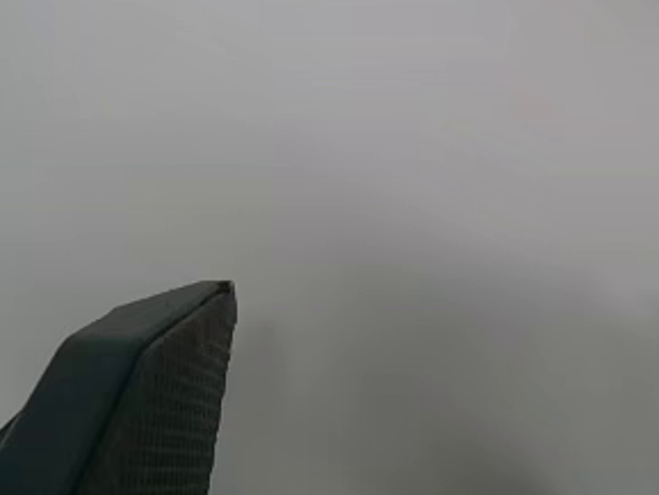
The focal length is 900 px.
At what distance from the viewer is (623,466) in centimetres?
10.7

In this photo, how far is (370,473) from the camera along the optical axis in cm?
11.0

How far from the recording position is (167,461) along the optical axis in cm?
7.9

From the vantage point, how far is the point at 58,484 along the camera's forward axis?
0.064m

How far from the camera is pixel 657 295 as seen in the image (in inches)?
4.80

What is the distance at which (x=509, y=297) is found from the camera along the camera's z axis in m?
0.123

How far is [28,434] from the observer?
0.068 metres

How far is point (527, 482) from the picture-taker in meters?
0.108

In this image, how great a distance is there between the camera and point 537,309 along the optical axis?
12.1 cm
